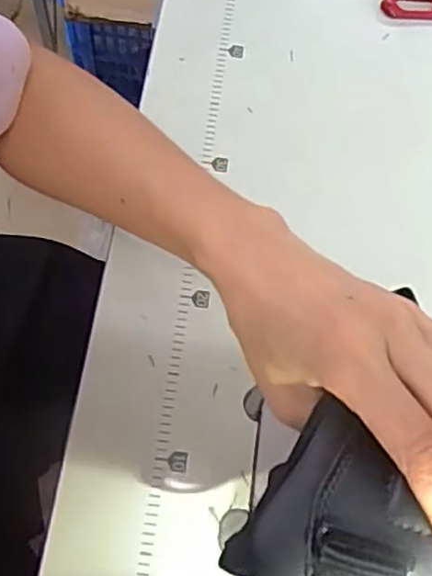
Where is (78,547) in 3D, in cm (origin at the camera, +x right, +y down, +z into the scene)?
(-7.7, 14.3, 39.5)

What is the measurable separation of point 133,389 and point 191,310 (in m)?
0.06

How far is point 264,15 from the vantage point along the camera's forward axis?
0.51 metres

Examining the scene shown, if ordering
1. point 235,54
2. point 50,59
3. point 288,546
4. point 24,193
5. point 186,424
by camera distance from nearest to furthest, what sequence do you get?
point 288,546 < point 50,59 < point 186,424 < point 235,54 < point 24,193

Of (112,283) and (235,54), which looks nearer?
(112,283)

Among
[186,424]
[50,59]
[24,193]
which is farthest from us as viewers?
[24,193]

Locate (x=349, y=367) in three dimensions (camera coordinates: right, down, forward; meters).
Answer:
(0.047, 0.027, 0.239)

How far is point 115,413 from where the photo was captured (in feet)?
1.37

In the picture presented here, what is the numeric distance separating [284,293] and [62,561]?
216 mm

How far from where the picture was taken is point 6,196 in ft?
4.05

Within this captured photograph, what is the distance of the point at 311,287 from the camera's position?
0.28m

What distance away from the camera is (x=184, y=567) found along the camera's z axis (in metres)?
0.40

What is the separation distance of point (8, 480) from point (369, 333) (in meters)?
0.45

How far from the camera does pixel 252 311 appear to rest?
0.29 m

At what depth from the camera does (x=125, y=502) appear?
1.322 feet

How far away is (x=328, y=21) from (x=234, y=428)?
12.53 inches

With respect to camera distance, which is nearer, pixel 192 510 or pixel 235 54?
pixel 192 510

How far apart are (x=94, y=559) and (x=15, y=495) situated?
23.2cm

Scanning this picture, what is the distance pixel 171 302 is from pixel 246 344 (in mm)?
157

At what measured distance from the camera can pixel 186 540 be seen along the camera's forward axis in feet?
1.31

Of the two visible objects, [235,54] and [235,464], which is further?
[235,54]

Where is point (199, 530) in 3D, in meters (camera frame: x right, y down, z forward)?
(-0.009, 0.137, 0.402)

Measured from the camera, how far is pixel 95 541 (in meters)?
0.40
